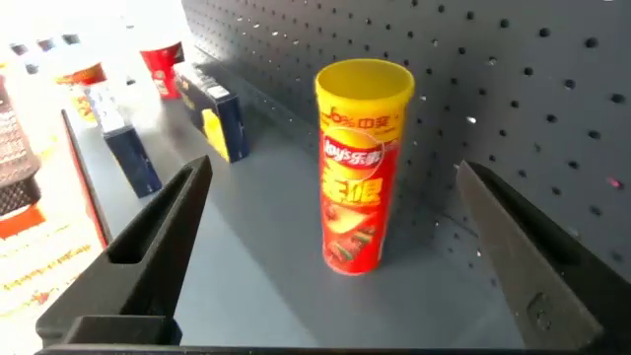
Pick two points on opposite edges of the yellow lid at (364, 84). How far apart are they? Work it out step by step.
Real size ≈ 6.8 cm
Opposite edges: (315, 84), (414, 84)
Size in the image = 414 - 315 = 99 px
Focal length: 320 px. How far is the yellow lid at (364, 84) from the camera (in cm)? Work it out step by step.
Distance = focal length * real size / size in the image = 320 * 6.8 / 99 = 22.0 cm
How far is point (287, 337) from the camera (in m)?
0.309
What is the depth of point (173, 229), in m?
0.089
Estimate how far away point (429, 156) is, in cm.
31.4
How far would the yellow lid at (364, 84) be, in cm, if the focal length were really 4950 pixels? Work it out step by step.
Distance = focal length * real size / size in the image = 4950 * 6.8 / 99 = 340.0 cm
